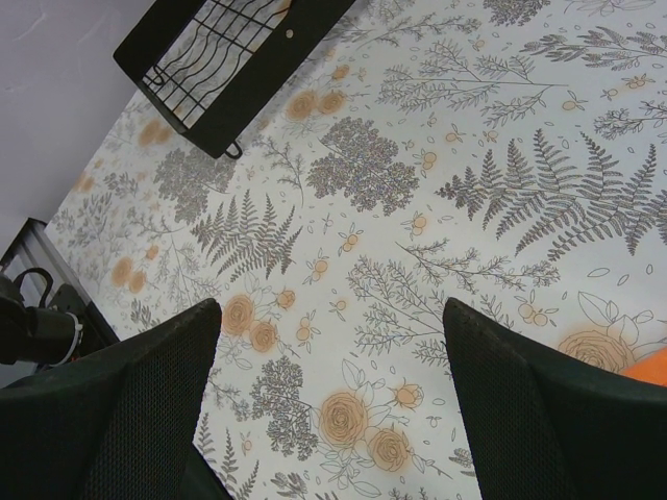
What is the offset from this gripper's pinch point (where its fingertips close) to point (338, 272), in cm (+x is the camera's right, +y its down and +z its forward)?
(0.5, -0.4, 20.3)

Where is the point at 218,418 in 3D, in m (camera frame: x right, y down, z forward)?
(-0.102, 0.145, 0.361)

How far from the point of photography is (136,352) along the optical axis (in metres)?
0.093

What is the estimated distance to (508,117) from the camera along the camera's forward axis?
1.062ft

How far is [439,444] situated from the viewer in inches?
10.50

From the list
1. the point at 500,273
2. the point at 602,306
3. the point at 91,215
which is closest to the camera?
the point at 602,306

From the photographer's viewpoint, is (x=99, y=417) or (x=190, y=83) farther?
(x=190, y=83)

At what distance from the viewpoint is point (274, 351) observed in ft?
1.168

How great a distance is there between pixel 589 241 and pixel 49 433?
0.294 metres

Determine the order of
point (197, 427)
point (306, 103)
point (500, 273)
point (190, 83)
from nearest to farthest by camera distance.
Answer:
point (500, 273)
point (197, 427)
point (306, 103)
point (190, 83)

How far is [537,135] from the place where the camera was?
1.005 feet

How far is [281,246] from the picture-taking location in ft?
1.290

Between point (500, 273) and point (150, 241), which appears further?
point (150, 241)

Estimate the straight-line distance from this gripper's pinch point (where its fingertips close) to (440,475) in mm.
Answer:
179

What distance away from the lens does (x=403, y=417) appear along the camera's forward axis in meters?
0.284

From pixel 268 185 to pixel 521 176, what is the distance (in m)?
0.246

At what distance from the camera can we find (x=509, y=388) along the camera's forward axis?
0.093 meters

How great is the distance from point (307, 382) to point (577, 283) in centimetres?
20.8

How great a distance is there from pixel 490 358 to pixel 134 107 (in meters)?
0.708

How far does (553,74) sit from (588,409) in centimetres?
33.0

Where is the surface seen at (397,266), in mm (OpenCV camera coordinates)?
(51, 9, 326)

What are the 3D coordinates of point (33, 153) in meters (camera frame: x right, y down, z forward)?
(-0.481, -0.162, 0.649)

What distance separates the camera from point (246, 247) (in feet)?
1.367

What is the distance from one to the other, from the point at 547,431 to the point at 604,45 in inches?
13.39

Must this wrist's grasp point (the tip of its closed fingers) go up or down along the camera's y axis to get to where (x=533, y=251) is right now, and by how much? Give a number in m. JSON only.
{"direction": "up", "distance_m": 0.021}

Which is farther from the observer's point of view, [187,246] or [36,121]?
[36,121]

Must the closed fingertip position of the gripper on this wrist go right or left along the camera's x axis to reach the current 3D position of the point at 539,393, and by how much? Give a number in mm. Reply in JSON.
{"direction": "right", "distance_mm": 41}
